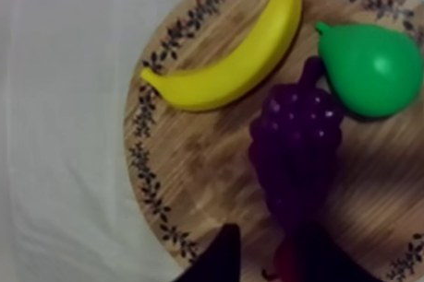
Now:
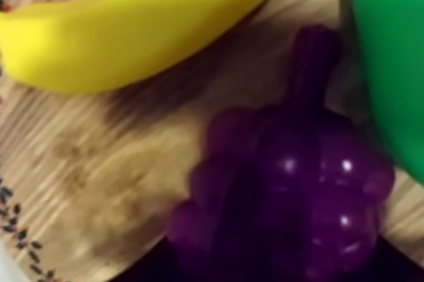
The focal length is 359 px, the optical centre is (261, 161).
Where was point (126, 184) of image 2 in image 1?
[225, 160]
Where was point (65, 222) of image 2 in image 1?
[188, 190]
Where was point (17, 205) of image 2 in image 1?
[157, 183]
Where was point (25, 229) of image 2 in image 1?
[160, 199]
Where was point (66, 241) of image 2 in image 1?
[187, 203]
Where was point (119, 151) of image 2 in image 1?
[222, 143]
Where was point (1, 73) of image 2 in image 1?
[155, 107]
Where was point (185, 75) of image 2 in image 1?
[252, 100]
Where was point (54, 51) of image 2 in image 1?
[194, 88]
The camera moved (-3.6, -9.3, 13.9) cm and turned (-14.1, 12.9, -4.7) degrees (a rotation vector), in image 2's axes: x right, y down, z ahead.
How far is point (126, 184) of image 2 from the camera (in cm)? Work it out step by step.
In image 1: (225, 160)
Lens distortion: too large to triangulate
Estimated depth ~ 15.9 cm
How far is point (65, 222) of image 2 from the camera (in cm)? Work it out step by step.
In image 1: (188, 190)
Lens distortion: too large to triangulate
Estimated depth ~ 16.8 cm
